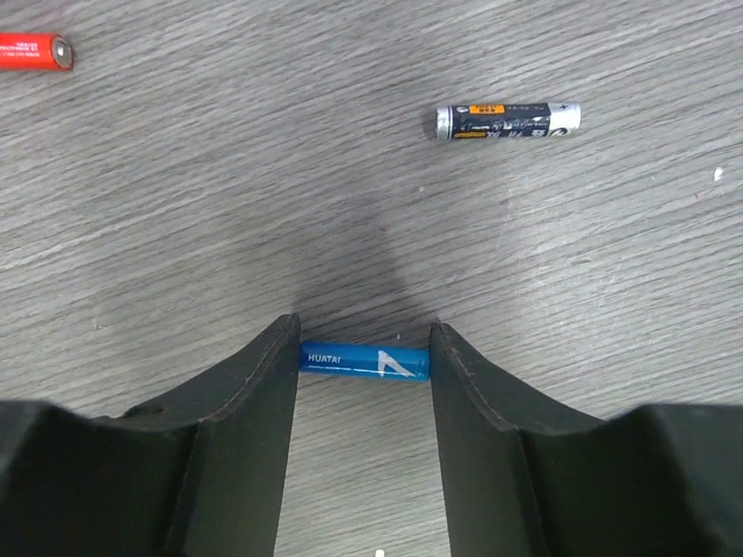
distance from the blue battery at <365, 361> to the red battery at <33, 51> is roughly 5.3 inches
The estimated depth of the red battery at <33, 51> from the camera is 5.2 inches.
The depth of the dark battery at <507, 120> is 5.2 inches.
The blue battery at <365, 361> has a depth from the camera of 5.7 inches.
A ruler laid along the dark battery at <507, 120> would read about 1.7 inches.
